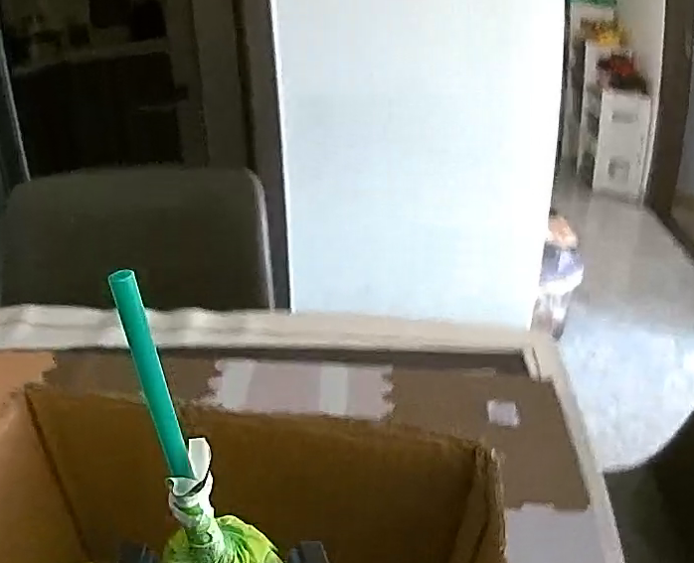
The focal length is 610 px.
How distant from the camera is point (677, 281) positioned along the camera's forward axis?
7.993ft

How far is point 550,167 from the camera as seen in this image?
129.5 centimetres

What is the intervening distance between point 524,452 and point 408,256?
3.193ft

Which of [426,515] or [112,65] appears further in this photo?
[112,65]

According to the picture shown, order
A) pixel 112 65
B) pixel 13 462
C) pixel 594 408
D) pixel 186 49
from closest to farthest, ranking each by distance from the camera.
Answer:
pixel 13 462 → pixel 186 49 → pixel 594 408 → pixel 112 65

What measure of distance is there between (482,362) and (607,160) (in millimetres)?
3101

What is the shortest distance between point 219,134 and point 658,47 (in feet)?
8.584

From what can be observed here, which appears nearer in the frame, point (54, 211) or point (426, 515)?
point (426, 515)

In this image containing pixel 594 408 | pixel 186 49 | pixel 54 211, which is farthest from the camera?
pixel 594 408

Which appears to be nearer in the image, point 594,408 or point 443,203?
point 443,203

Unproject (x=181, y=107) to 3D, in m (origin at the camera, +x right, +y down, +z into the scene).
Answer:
(-0.416, -0.473, 1.544)

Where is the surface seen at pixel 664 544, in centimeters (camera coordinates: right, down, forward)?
(41.2, 29.6, 64.0)

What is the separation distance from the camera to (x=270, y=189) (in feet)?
4.461

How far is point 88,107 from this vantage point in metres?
3.179

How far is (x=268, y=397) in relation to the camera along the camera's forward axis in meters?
0.512

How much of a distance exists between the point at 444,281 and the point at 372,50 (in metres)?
0.554

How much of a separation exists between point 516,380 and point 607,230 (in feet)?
8.599

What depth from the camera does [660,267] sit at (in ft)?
8.346

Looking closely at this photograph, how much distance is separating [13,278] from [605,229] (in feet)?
9.072

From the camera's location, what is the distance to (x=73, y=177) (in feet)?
2.455

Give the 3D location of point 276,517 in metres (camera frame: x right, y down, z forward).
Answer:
(-0.033, 0.118, 0.288)

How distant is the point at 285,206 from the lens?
54.13 inches

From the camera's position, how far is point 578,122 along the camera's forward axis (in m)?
3.585
